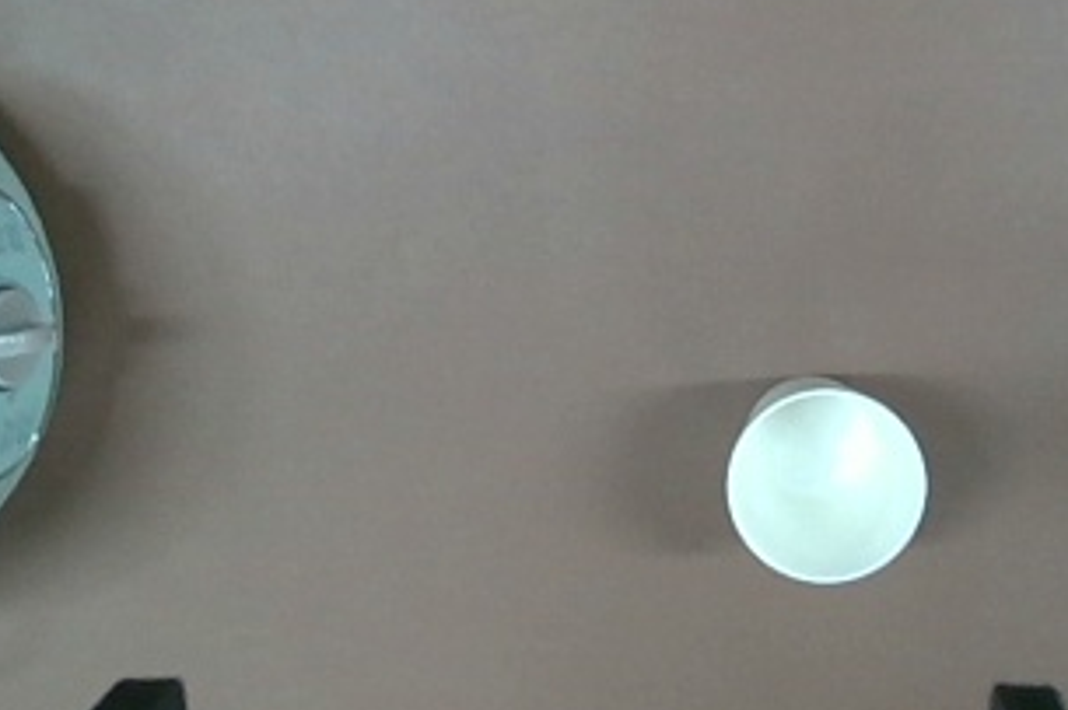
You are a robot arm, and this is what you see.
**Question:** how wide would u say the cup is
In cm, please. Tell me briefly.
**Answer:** That'd be about 7.9 cm.

